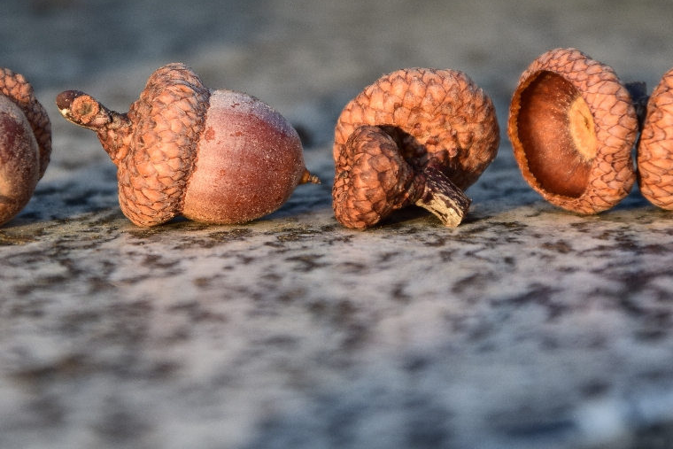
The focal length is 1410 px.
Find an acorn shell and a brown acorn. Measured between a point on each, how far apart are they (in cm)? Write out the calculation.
Acorn shell: pixel (573, 132), depth ≈ 16.7 cm
Brown acorn: pixel (194, 150), depth ≈ 15.9 cm
Offset across the image ≈ 4.5 cm
Depth offset = 16.7 - 15.9 = 0.8 cm
Total distance = √(offset across the image² + depth offset²) = √(4.5² + 0.8²) = 4.6 cm
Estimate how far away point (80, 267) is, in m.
0.15
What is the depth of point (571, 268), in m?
0.15
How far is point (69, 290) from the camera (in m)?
0.15
